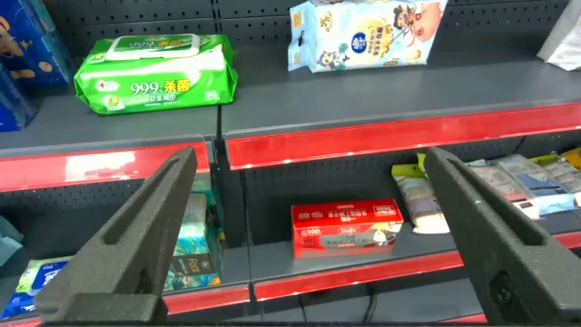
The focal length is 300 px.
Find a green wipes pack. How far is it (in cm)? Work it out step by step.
Pixel: (154, 73)
Endpoints: (75, 79), (231, 65)
Size in pixels = √((231 - 75)² + (79 - 65)²) = 157 px
True size ≈ 19.4 cm
Depth = focal length · true size / size in pixels = 300 · 19.4 / 157 = 37.1 cm
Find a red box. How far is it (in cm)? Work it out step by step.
Pixel: (347, 227)
Endpoints: (292, 232), (401, 224)
Size in pixels = √((401 - 292)² + (232 - 224)²) = 109 px
True size ≈ 23.6 cm
Depth = focal length · true size / size in pixels = 300 · 23.6 / 109 = 65.0 cm
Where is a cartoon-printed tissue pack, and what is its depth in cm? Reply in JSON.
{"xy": [363, 34], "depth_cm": 46.3}
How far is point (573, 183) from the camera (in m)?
0.809
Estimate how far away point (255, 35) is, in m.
0.594
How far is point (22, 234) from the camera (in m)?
0.783
